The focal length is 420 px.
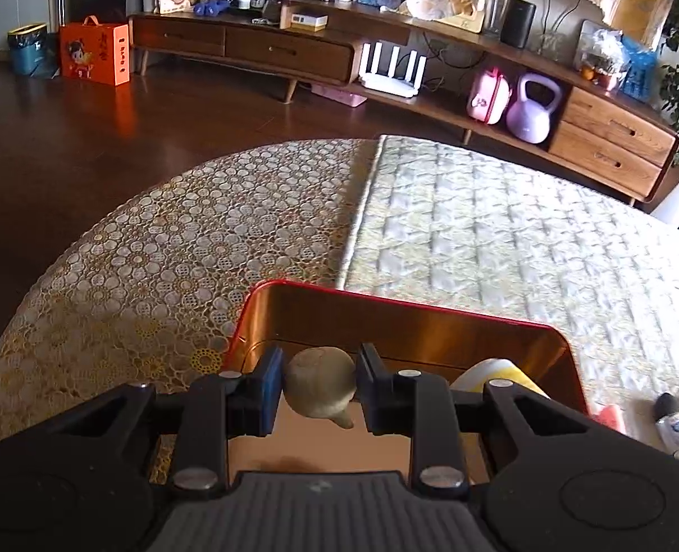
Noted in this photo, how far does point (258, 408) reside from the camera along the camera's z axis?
95 mm

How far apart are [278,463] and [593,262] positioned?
372mm

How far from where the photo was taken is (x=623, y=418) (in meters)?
0.253

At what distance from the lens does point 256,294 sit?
0.683 ft

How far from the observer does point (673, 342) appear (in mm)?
322

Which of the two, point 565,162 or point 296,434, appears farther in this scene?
point 565,162

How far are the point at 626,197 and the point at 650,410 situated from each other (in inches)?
61.84

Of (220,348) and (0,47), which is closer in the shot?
(220,348)

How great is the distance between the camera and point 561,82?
4.321 feet

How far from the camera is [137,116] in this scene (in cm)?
150.6

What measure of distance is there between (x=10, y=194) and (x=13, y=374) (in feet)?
4.153

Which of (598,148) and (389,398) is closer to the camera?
(389,398)

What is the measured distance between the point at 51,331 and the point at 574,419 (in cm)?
29.2

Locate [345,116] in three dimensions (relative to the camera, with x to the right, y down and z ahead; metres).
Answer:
(0.031, -0.677, 1.707)

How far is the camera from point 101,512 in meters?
0.047

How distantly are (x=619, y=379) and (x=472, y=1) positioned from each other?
161.3 centimetres

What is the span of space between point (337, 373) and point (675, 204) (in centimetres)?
189.7

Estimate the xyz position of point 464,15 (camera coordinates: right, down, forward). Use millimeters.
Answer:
(528, -1053, 1428)

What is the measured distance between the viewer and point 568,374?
207mm

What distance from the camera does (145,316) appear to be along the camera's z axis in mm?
263

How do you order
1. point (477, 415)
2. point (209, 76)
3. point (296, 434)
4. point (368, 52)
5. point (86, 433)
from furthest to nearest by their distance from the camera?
point (209, 76)
point (368, 52)
point (296, 434)
point (477, 415)
point (86, 433)

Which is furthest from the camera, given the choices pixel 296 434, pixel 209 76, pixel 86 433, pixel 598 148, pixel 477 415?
pixel 209 76

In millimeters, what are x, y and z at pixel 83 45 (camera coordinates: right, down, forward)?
(-1290, -1158, 1602)
